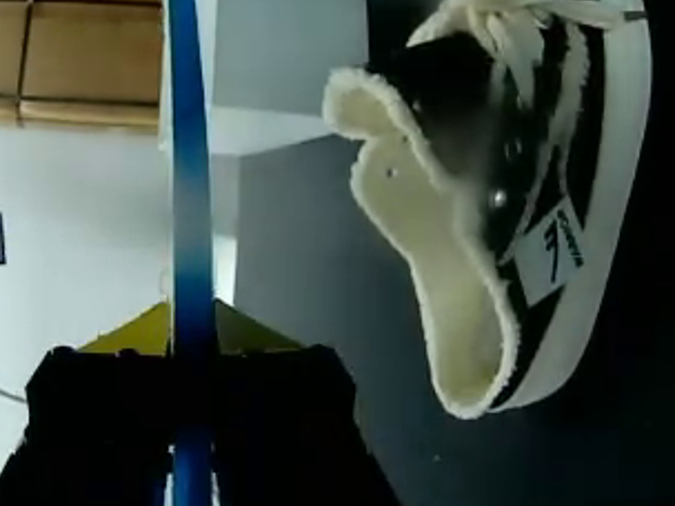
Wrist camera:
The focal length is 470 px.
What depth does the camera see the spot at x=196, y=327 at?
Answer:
8.9 centimeters
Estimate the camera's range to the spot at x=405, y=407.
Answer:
34.8 centimeters
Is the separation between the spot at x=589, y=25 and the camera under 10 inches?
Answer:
yes
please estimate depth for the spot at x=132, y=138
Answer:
140.8 centimeters
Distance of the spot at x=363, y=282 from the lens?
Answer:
41.1 centimeters
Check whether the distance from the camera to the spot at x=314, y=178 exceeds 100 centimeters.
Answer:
no
